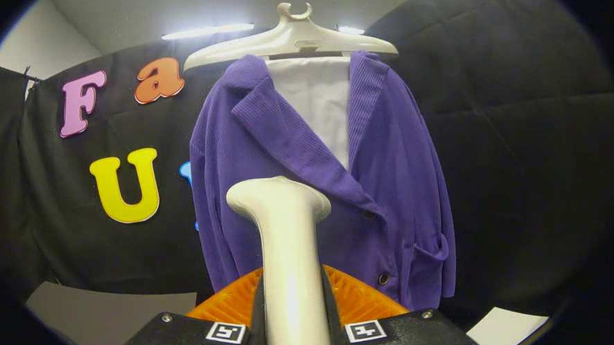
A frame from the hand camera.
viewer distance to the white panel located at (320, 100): 303 mm
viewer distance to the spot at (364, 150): 292 mm
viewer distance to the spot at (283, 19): 318 mm
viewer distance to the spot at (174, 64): 769 mm
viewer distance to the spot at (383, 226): 283 mm
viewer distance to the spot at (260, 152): 266 mm
